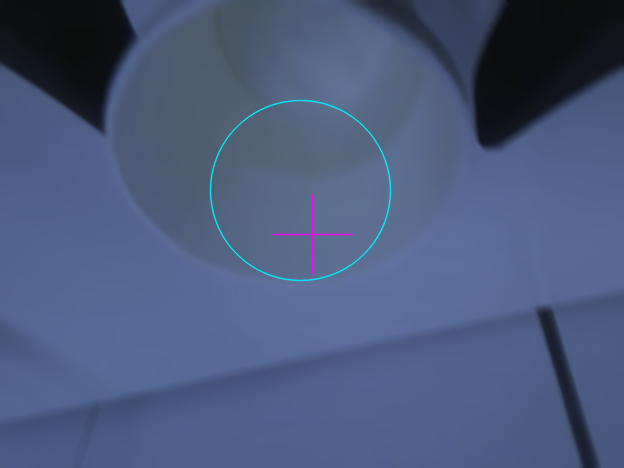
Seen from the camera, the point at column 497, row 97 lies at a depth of 10.4 centimeters.
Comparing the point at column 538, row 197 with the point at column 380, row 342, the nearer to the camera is the point at column 538, row 197.
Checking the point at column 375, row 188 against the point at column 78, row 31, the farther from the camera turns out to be the point at column 375, row 188.
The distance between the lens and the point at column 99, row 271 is 27.7 centimeters.
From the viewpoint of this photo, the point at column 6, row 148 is 20.8 centimeters away.
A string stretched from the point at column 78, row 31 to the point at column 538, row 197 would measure 19.1 centimeters.
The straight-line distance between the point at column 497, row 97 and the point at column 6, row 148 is 20.1 centimeters.
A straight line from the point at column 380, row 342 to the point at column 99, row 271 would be 19.1 centimeters long.
